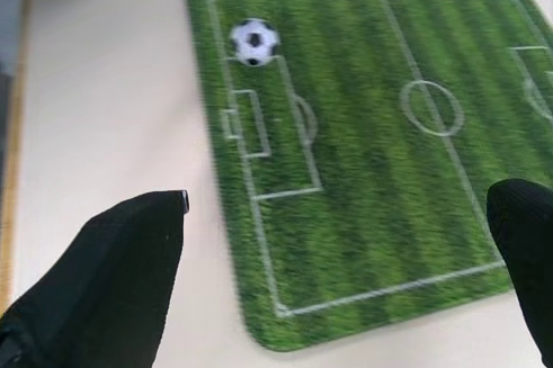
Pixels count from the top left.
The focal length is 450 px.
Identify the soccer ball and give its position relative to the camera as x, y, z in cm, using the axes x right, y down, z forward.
(-3.3, -6.3, 21.7)
